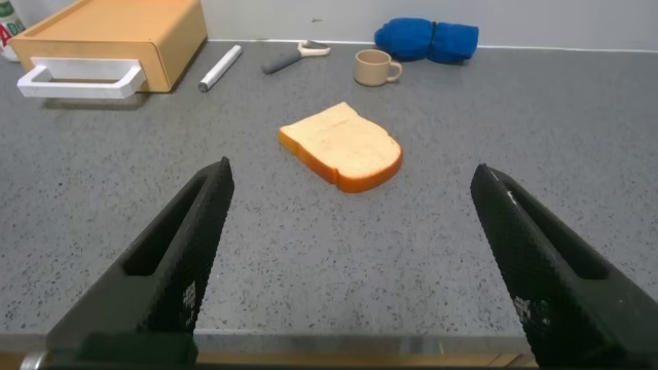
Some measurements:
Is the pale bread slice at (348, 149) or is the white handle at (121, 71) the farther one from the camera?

I think the white handle.

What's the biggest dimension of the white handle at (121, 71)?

close to 15.4 cm

